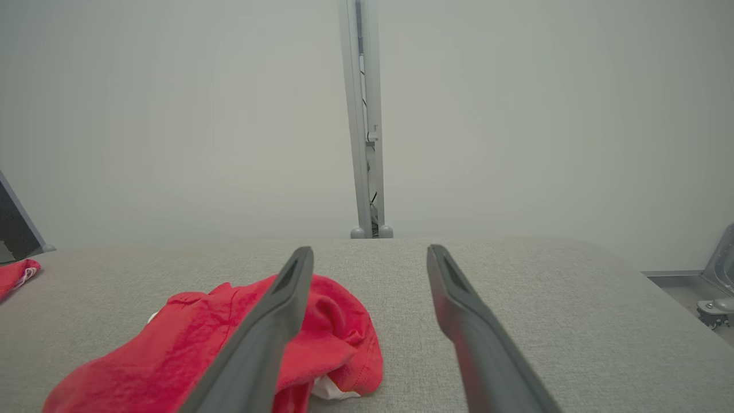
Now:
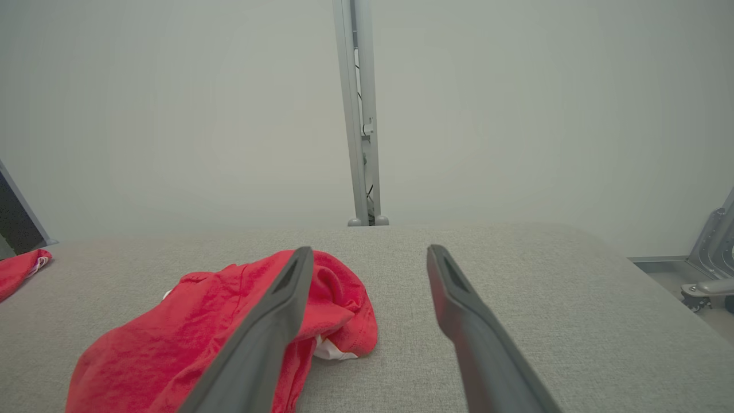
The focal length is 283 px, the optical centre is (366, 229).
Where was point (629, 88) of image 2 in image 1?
[644, 97]
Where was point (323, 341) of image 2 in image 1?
[321, 379]
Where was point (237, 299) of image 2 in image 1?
[226, 329]
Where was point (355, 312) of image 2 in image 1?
[358, 345]
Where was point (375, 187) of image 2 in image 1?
[379, 194]
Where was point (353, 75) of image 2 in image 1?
[358, 81]
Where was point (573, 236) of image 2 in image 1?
[590, 254]
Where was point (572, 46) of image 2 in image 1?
[586, 53]
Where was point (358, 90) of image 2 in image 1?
[363, 97]
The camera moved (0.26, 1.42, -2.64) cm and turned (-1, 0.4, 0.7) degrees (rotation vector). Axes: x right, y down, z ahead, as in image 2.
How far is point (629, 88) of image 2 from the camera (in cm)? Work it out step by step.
Same point in image 1: (644, 97)
Lens distortion: too large to triangulate
Estimated depth ~ 60.9 cm
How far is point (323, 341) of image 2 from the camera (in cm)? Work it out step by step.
Same point in image 1: (321, 379)
Lens distortion: small
With the camera's turn undone = (321, 379) rotated by (1, -0.4, -0.7) degrees = (321, 373)
Parallax in y = 373 - 341 = 32 px
Pixels from centre = 373 - 229 = 144 px
Depth = (focal length * move down - pixels from centre * move ahead) / parallax = (283 * 1.42 - 144 * (-2.64)) / 32 = (401.86 - (-380.16)) / 32 = 782.02 / 32 = 24.4 cm
